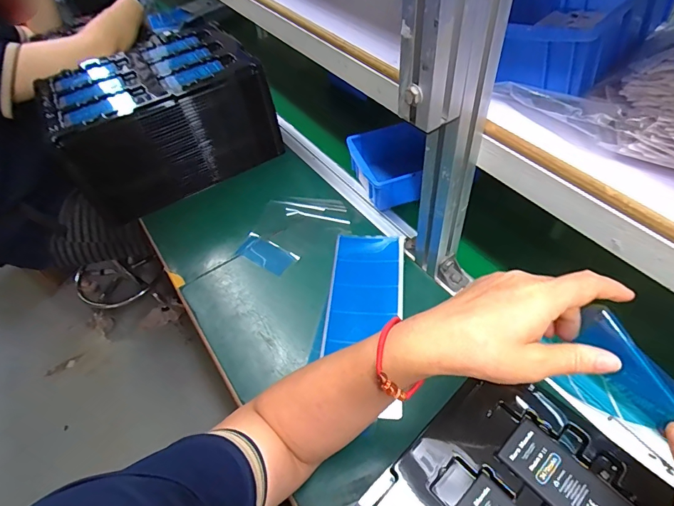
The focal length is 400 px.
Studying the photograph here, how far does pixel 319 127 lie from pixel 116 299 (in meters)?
0.965

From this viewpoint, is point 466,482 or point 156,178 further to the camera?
point 156,178

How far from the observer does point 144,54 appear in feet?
2.287

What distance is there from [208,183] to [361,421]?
0.546 m

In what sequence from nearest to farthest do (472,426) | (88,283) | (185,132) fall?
(472,426)
(185,132)
(88,283)

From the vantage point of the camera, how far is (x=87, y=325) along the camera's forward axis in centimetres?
140.5

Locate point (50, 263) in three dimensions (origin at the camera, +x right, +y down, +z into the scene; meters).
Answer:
(-0.766, 0.028, 1.064)

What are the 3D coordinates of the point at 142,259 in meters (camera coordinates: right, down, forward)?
(-0.703, 0.022, 1.440)

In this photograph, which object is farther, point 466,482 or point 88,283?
point 88,283

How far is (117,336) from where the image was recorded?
142.4 centimetres

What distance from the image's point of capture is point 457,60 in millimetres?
318

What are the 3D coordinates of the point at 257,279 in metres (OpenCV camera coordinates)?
(-0.117, 0.038, 0.587)

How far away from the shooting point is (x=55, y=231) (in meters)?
0.957

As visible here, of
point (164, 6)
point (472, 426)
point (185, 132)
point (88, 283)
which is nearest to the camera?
point (472, 426)

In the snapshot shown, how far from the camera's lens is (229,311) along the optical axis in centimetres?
54.9

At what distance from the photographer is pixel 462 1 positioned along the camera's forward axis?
28.4cm

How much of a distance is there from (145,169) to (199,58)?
0.692 feet

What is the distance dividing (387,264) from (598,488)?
0.335 metres

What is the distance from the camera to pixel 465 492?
1.042ft

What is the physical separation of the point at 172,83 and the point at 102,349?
41.89 inches

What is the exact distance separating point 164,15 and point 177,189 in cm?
83.9

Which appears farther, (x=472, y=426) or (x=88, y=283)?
(x=88, y=283)

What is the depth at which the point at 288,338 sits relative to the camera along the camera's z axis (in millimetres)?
518
